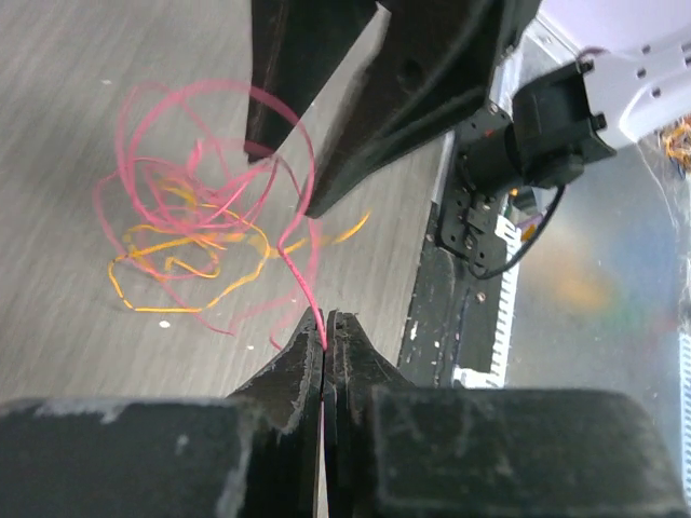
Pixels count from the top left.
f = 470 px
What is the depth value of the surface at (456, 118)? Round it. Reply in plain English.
Measured from the camera, the surface at (456, 118) is 7 inches away.
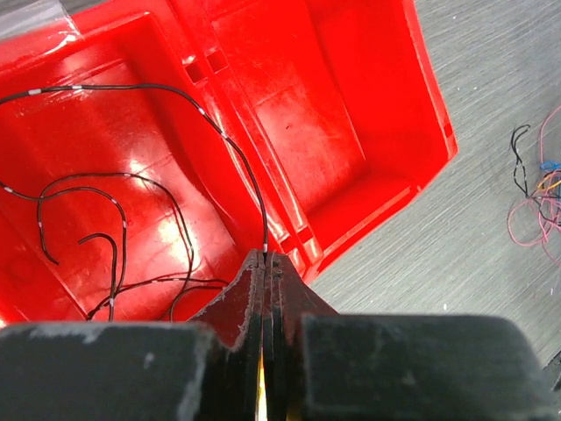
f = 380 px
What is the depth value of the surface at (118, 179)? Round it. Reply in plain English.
Measured from the camera, the surface at (118, 179) is 9 inches away.
